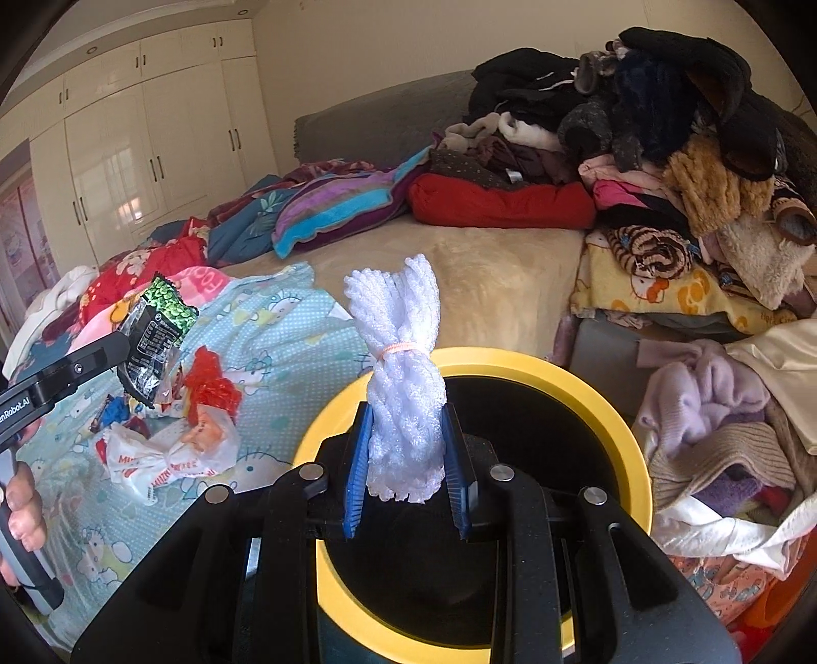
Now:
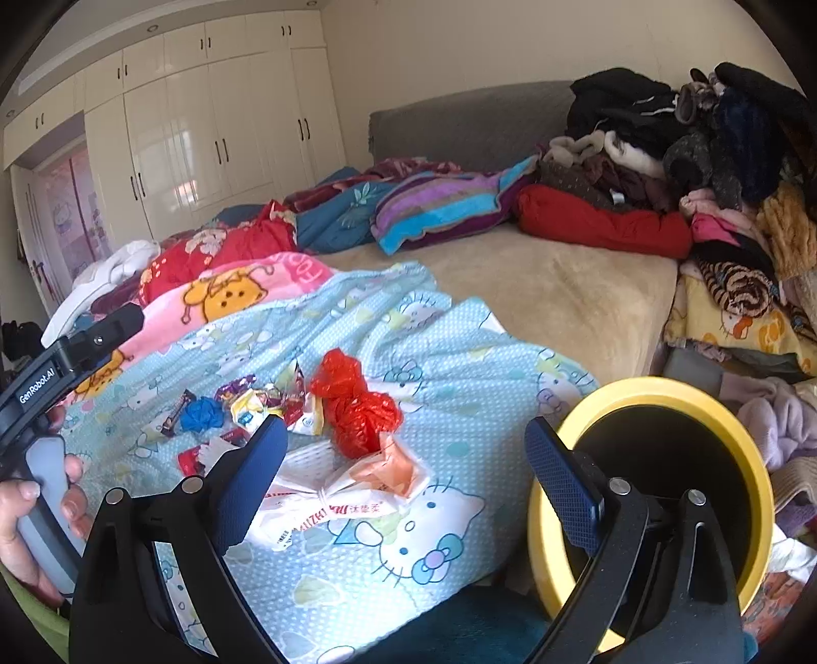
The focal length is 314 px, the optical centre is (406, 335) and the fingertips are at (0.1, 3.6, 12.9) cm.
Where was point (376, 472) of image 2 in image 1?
[195, 436]
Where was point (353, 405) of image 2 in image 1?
[201, 389]
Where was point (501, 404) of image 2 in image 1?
[323, 382]
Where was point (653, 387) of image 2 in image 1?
[473, 357]
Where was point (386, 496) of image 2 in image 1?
[198, 454]
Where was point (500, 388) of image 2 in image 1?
[325, 369]
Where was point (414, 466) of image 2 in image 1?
[221, 431]
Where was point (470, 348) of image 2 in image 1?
[311, 335]
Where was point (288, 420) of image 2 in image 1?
[164, 407]
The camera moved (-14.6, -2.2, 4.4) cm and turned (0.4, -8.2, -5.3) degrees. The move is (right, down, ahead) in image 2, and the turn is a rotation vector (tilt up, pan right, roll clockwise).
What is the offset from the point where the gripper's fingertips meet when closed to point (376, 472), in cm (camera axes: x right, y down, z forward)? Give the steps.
Match in image 1: (195, 436)
Lens distortion: too large to triangulate
Depth ≈ 21.0 cm
Right of the camera ≈ -2.2 cm
Down from the camera ≈ 9.9 cm
From the fingertips = (right, down, depth) - fingertips = (-2.2, 9.9, 21.0) - (0.1, 3.6, 12.9) = (-2.3, 6.3, 8.1) cm
Between the fingers? no
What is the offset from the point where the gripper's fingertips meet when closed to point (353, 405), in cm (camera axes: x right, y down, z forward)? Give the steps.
Match in image 1: (201, 389)
Lens distortion: too large to triangulate
Depth ≈ 28.5 cm
Right of the camera ≈ -4.9 cm
Down from the camera ≈ 6.5 cm
From the fingertips = (right, down, depth) - fingertips = (-4.9, 6.5, 28.5) - (0.1, 3.6, 12.9) = (-5.0, 2.9, 15.6) cm
Between the fingers? no
